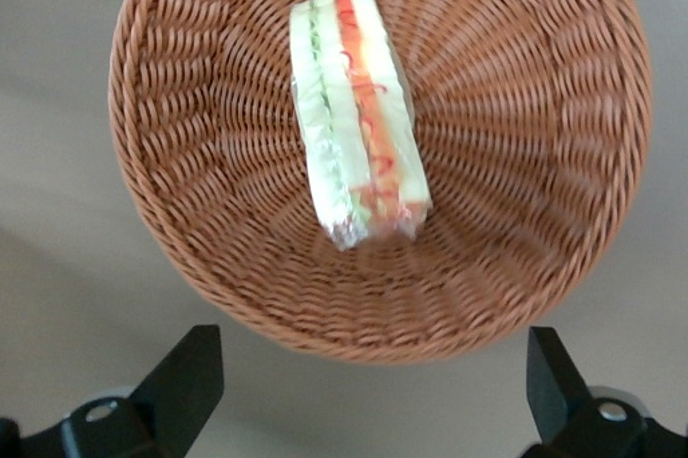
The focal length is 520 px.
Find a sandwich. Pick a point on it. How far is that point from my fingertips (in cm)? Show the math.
Where the fingertips would meet: pixel (378, 334), depth ≈ 16.3 cm
Sandwich: pixel (358, 121), depth ≈ 23.2 cm
Ahead = object depth − fingertip depth = 23.2 − 16.3 = 6.9 cm
Right of the fingertips ≈ -1.4 cm
Down from the fingertips ≈ -7.3 cm
Total distance = √(ahead² + right² + down²) = √(6.9² + (-1.4)² + (-7.3)²) = 10.1 cm
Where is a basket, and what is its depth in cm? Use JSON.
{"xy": [548, 107], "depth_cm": 31.6}
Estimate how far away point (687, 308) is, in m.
0.36
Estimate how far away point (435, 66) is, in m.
0.31
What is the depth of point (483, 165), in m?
0.33
